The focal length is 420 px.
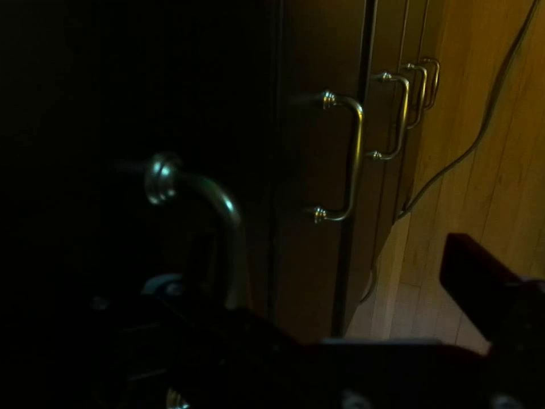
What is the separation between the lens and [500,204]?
1132mm

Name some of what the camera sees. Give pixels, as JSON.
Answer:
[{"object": "cable", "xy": [485, 125]}, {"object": "metal handle", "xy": [223, 207]}]

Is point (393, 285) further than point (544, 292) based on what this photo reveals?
Yes

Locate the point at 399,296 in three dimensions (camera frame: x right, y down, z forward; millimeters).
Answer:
(403, 293, 1353)

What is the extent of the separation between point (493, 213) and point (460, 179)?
4.79 inches

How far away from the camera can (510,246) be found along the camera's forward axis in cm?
115.8

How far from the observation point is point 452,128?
1118 millimetres

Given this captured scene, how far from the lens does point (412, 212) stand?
1.240 meters

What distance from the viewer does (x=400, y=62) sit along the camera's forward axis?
0.609m

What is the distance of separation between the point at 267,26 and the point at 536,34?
1.001 meters

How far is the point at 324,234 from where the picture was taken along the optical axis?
40.8 centimetres

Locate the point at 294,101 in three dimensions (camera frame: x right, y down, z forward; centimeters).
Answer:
(1.5, -6.8, 27.9)

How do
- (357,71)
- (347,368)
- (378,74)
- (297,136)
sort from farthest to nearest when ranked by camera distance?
(378,74), (357,71), (297,136), (347,368)

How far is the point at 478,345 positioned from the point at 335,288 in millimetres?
1019

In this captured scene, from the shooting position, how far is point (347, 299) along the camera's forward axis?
545 millimetres

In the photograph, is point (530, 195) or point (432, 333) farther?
point (432, 333)

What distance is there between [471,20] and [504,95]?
0.196 m

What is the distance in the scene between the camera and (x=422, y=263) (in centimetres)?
128.0
